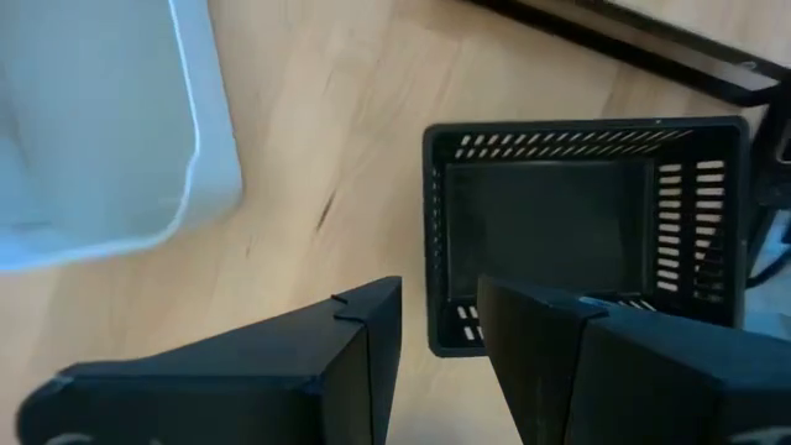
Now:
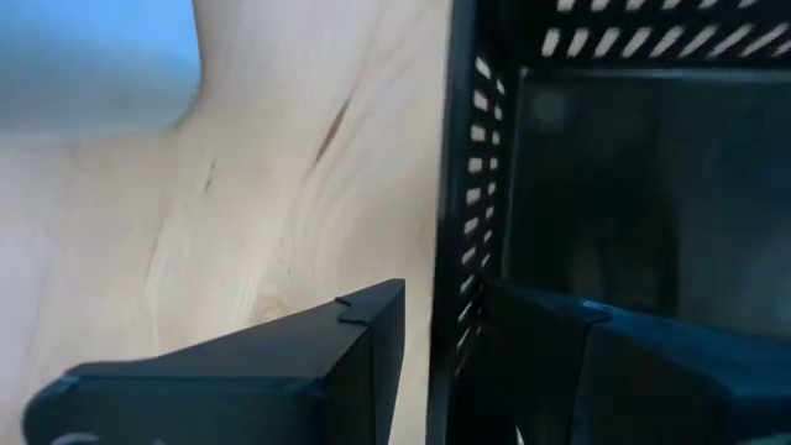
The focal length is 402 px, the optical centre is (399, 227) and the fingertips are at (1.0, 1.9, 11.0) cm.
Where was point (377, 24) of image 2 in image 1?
[347, 151]
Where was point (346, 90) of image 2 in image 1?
[333, 185]
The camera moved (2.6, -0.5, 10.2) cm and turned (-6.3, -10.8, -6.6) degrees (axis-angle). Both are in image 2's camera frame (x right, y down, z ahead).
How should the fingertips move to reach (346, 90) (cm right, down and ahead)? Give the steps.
Match in image 1: (333, 185)
Lens distortion: small
Corrected for the turn = (333, 185) rotated by (6.3, 10.8, 6.6) degrees = (417, 137)
Disparity in x = 417 - 346 = 71 px
Pixels from centre = 417 - 399 = 18 px
Depth = (focal length * move right - pixels from centre * move ahead) / disparity = (402 * 2.6 - 18 * 10.2) / 71 = (1045.2 - 183.6) / 71 = 861.6 / 71 = 12.1 cm
Right of the camera = (x - centre x) * depth / focal length = (346 - 399) * 12.1 / 402 = -1.6 cm
Down from the camera = (y - centre y) * depth / focal length = (90 - 227) * 12.1 / 402 = -4.1 cm
Offset = (right, down, depth) - fingertips = (-1.6, -4.1, 12.1) - (1.0, 1.9, 11.0) = (-2.6, -6.0, 1.1) cm
Between the fingers? no
